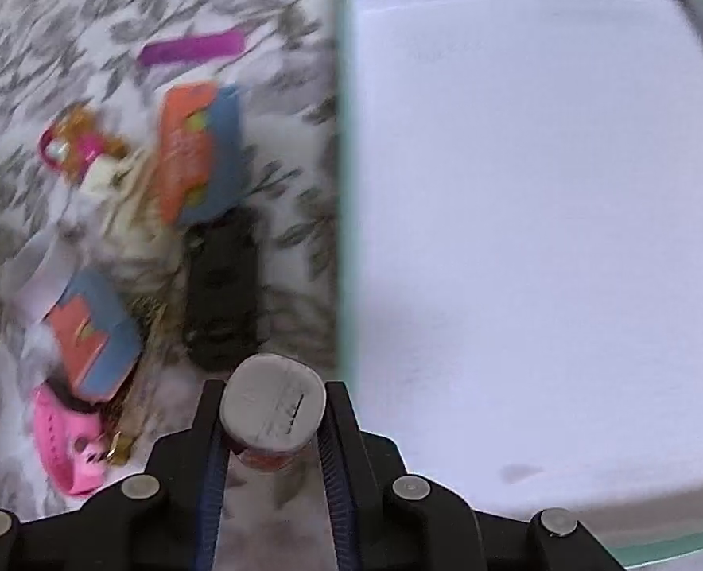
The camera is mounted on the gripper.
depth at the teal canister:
not in frame
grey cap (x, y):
[274, 410]
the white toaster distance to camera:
not visible
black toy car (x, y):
[221, 295]
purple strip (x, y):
[193, 50]
